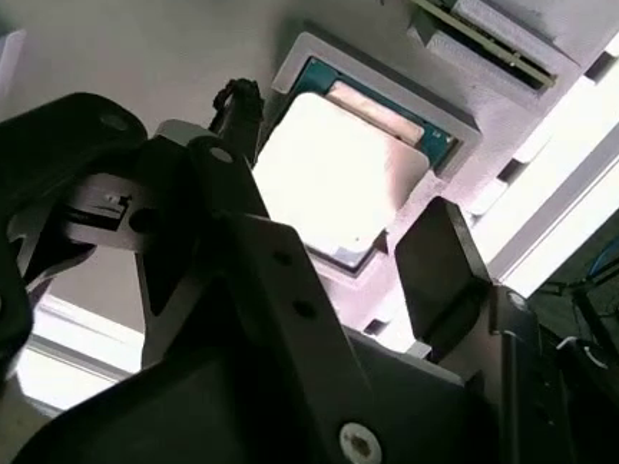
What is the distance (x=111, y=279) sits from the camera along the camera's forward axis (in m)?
0.205

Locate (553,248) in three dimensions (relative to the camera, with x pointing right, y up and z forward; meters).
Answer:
(0.085, -0.006, 0.198)

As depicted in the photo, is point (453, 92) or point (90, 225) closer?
point (90, 225)

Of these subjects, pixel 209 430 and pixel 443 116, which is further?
pixel 443 116

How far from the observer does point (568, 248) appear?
19.8cm

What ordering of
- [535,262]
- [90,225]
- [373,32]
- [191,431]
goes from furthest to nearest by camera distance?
[535,262] > [373,32] > [90,225] > [191,431]

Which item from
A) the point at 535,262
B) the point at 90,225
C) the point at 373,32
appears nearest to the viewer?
the point at 90,225

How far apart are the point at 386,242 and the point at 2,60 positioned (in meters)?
0.125

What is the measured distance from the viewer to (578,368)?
11.1 centimetres

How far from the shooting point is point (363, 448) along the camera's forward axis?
6.7cm

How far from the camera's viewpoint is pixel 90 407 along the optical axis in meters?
0.065

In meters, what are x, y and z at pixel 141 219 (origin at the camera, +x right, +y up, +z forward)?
(-0.032, 0.002, 0.106)

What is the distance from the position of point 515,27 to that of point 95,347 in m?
0.198

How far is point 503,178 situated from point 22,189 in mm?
148

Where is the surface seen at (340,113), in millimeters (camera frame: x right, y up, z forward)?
(8, 31, 150)

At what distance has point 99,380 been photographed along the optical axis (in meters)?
0.245

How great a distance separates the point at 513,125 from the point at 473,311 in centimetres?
6.9

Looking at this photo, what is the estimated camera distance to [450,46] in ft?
0.427

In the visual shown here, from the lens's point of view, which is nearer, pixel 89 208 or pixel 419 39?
pixel 89 208

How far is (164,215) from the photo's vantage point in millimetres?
107

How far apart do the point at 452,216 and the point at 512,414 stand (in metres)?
0.069

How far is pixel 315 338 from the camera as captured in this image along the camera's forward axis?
78 mm

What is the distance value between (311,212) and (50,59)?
8.7 centimetres
